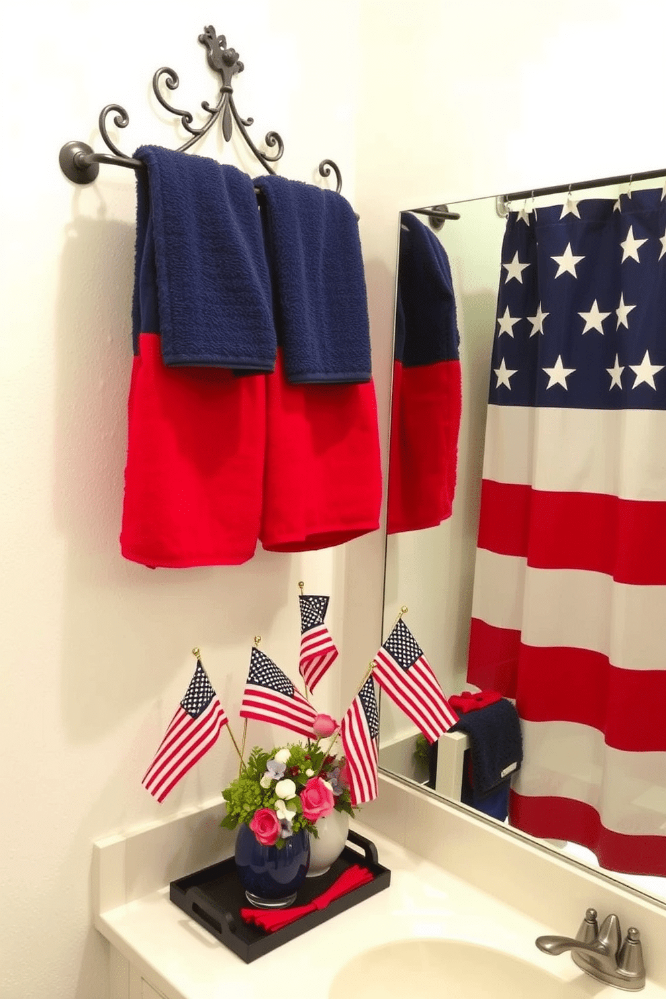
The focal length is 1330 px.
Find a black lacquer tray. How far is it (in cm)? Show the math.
Pixel: (229, 899)
Edge pixels: (188, 915), (389, 875)
Size in pixels = √((389 − 188)² + (915 − 875)²) = 205 px
Actual size ≈ 25.8 cm
Depth = focal length × actual size ÷ size in pixels = 1330 × 25.8 ÷ 205 = 167.4 cm
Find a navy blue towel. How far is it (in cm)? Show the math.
Pixel: (201, 264)
Edge pixels: (175, 152), (225, 366)
Size in pixels = √((225 − 175)² + (366 − 152)²) = 220 px
Actual size ≈ 25.3 cm
Depth = focal length × actual size ÷ size in pixels = 1330 × 25.3 ÷ 220 = 152.9 cm
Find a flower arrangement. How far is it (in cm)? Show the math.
Pixel: (289, 788)
Edge pixels: (225, 828), (342, 756)
Size in pixels = √((342 − 225)² + (828 − 756)²) = 137 px
Actual size ≈ 17.2 cm
Depth = focal length × actual size ÷ size in pixels = 1330 × 17.2 ÷ 137 = 167.0 cm
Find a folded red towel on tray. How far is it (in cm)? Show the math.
Pixel: (303, 910)
Edge pixels: (246, 922), (372, 874)
Size in pixels = √((372 − 246)² + (922 − 874)²) = 135 px
Actual size ≈ 17.0 cm
Depth = focal length × actual size ÷ size in pixels = 1330 × 17.0 ÷ 135 = 167.5 cm
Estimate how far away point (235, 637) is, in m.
1.799
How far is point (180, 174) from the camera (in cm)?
153.2
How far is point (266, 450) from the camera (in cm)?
164.1
